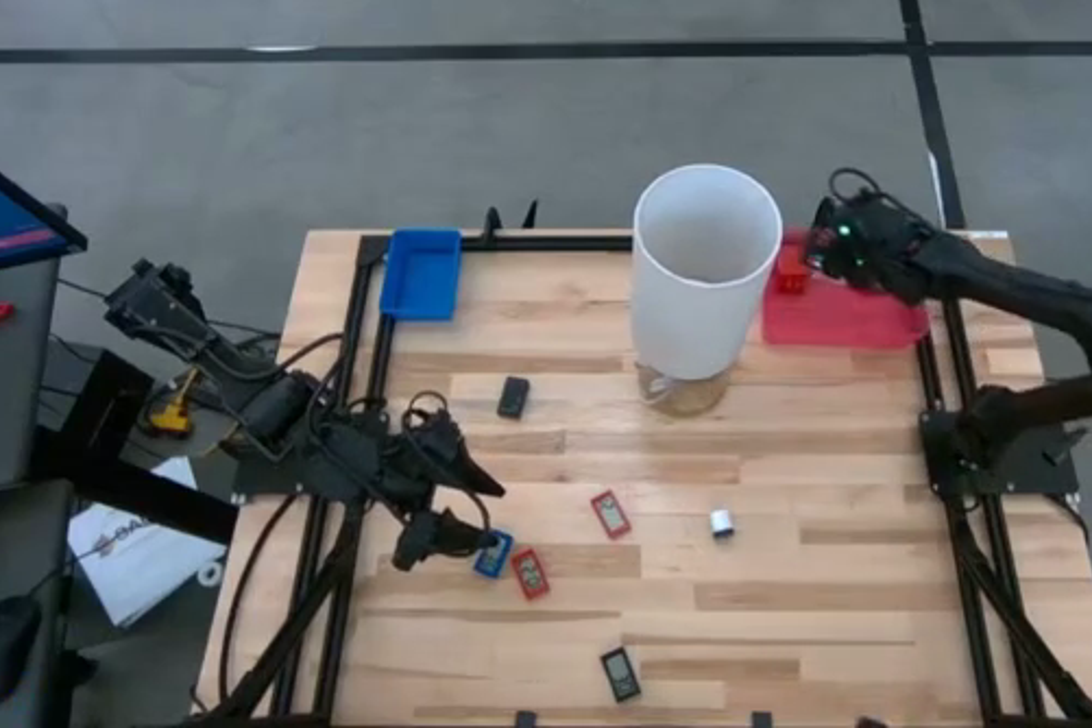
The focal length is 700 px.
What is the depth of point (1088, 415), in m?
0.755
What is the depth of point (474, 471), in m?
0.769
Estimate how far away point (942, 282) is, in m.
0.780
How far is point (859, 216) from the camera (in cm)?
84.2
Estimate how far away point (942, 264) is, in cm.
77.7
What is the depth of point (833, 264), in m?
0.975
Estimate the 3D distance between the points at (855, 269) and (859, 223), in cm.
11.5
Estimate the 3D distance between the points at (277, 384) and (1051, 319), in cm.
77.0
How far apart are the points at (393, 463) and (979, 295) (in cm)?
64.6
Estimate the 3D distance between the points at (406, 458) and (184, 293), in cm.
32.5
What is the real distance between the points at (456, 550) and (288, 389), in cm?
22.7
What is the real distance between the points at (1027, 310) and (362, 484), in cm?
70.1
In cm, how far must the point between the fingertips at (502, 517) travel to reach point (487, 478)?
4.8
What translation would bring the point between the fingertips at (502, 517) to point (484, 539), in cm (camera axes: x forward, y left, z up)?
-4.7, 0.8, -1.0
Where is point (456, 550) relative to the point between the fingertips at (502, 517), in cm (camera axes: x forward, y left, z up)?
-5.0, 3.7, -2.0
